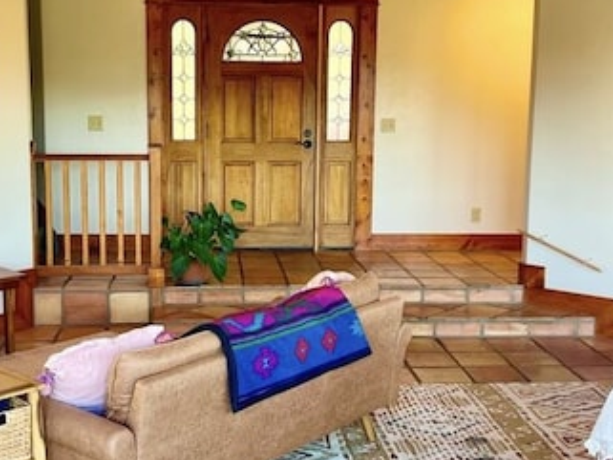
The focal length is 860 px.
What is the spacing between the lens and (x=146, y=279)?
6.17 meters

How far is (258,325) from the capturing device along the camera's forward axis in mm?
3136

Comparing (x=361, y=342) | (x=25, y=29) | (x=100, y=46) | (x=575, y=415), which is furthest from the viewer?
(x=100, y=46)

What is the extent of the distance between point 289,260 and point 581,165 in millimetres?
2402

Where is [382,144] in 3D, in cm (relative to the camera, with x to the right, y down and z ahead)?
(65, -74, 751)

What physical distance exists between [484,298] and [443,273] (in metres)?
0.49

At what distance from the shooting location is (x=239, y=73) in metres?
7.25

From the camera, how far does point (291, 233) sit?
7.54 m

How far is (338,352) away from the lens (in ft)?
11.3

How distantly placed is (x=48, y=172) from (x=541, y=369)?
3.59 meters

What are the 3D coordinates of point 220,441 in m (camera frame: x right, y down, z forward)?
(-0.30, 0.74, 2.99)

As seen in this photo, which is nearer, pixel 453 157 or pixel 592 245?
pixel 592 245

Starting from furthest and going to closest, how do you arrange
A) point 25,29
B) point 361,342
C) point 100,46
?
point 100,46 → point 25,29 → point 361,342

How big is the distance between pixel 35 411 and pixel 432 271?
177 inches

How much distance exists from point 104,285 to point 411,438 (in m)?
2.78

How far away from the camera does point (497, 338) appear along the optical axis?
5.85 m

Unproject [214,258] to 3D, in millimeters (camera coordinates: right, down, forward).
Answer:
(-666, 207, 6188)

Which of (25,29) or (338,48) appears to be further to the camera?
(338,48)

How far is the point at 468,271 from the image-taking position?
6773mm

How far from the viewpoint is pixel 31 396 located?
8.65 ft

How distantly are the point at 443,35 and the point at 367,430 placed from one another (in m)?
4.37

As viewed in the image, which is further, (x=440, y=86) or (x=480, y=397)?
(x=440, y=86)

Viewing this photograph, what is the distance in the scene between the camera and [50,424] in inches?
110
